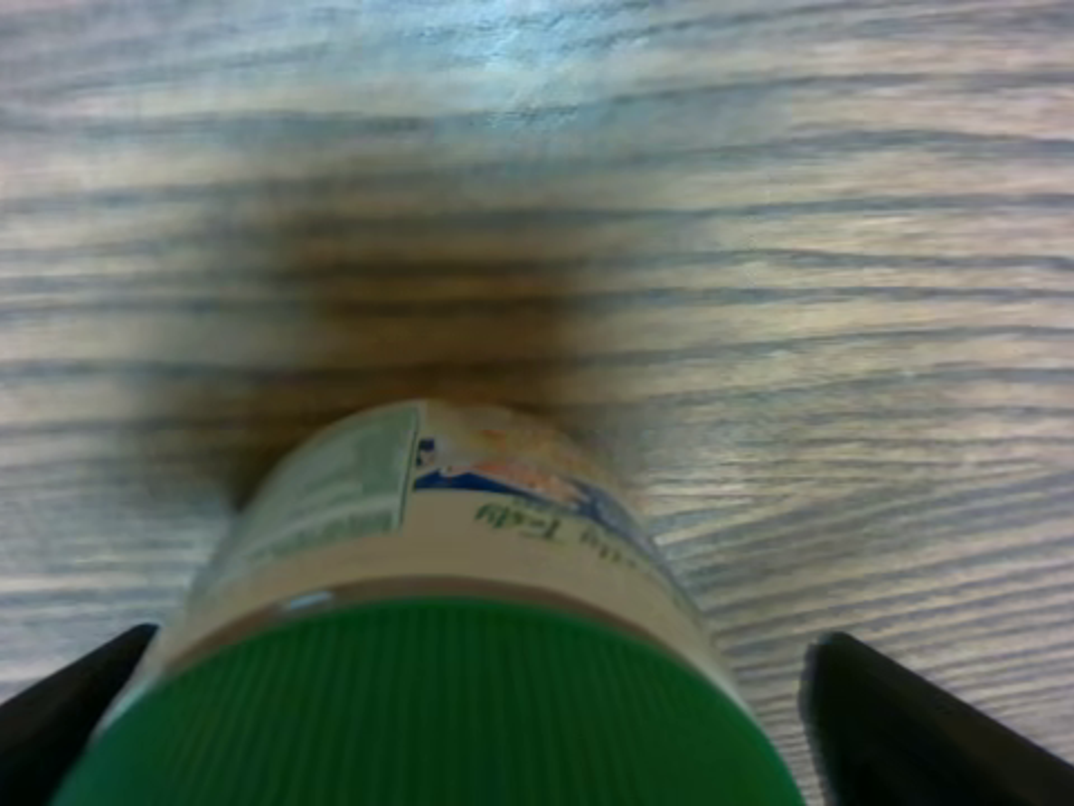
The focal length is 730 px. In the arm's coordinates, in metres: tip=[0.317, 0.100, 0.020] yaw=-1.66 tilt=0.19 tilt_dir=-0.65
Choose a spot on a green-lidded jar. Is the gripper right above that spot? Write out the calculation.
Green-lidded jar: at (432, 648)
Where the gripper would land: (482, 563)
Offset right in the image ≈ -0.008 m
Offset up in the image ≈ 0.024 m (measured parallel to the ground, though from here the point appears below the landing spot)
Image right, in the arm's axes = (cos(yaw), sin(yaw)) = (cos(-1.66), sin(-1.66)) = (-0.089, -0.996)
Image up, in the arm's axes = (-sin(yaw), cos(yaw)) = (0.996, -0.089)
Move = offset right × image right + offset up × image up = -0.008 × (-0.089, -0.996) + 0.024 × (0.996, -0.089) = (0.025, 0.006) m
Target = tip + move = (0.317, 0.100) + (0.025, 0.006) = (0.342, 0.106) m
Distance to move = √(0.025² + 0.006²) = 0.026 m
Lined up (within 0.02 m)? 0.026 ≥ 0.02, so no
